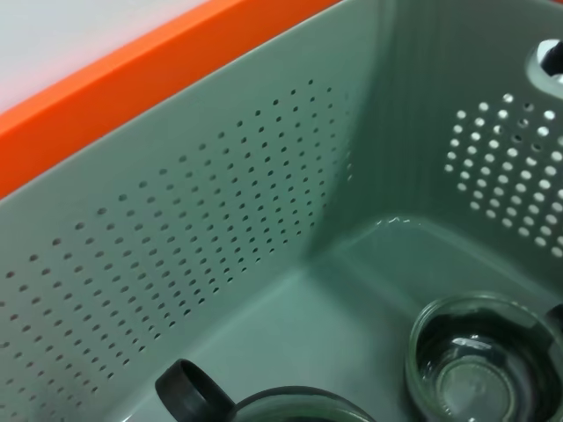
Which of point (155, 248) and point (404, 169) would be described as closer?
point (155, 248)

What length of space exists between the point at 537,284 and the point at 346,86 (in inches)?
6.54

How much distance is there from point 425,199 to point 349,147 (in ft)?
0.248

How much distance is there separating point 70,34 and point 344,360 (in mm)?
222

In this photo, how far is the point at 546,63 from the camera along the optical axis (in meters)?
0.236

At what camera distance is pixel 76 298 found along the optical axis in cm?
23.1

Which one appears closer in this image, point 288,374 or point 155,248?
point 155,248

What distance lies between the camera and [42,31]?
17.7 centimetres

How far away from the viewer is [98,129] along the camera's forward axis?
0.630ft

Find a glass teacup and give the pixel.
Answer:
(483,364)

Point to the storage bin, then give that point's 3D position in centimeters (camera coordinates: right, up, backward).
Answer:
[221,229], at (-2.8, -0.7, -27.1)

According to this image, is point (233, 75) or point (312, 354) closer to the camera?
point (233, 75)

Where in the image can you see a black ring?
(189, 390)

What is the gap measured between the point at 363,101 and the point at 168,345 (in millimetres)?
171

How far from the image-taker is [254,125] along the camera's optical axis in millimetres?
244

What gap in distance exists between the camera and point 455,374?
289 mm

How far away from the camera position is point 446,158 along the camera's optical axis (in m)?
0.315

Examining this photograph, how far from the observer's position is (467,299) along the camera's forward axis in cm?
27.7

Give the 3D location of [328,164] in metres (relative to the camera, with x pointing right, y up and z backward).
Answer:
(0.030, 0.028, -0.302)

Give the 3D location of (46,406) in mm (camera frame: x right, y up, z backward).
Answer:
(-110, -92, -260)
